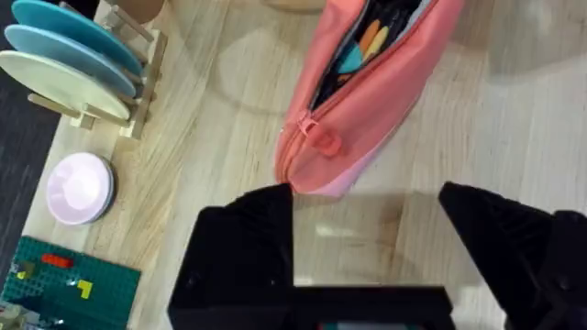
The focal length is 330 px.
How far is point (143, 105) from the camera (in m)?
0.372
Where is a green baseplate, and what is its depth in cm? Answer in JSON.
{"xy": [56, 284], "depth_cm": 36.1}
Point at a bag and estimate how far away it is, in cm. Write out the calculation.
Position in the image: (385, 109)
Endpoints: (304, 64), (410, 108)
Span in pixels = sqrt((410 - 304)**2 + (108 - 64)**2) = 115 px
Real span ~ 9.7 cm
Depth = focal length * real span / span in pixels = 330 * 9.7 / 115 = 27.8 cm
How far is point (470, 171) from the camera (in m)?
0.299
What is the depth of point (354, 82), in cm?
24.2
